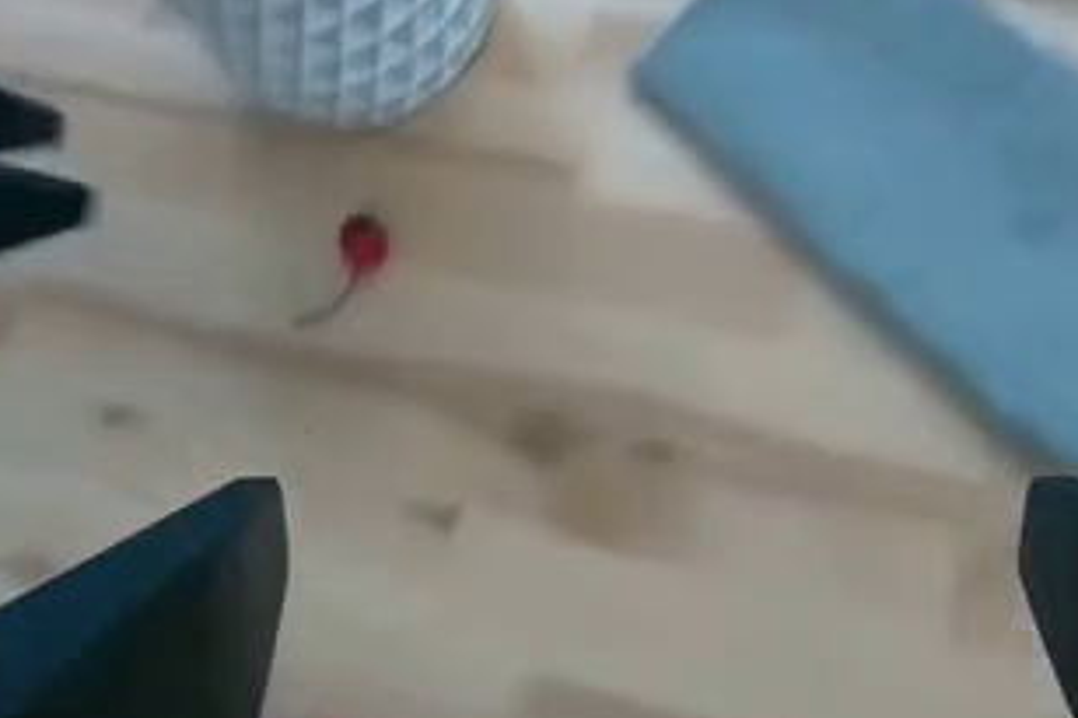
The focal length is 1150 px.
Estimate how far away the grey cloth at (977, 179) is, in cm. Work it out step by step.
Physical span ≈ 12.1 cm
Edge pixels: (867, 307), (1076, 66)
Span in pixels = √((1076 - 867)² + (307 - 66)²) = 319 px
Depth = focal length · physical span / span in pixels = 1150 · 12.1 / 319 = 43.6 cm
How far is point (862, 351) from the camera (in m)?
0.411
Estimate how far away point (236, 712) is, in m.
0.092
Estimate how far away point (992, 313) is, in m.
0.397
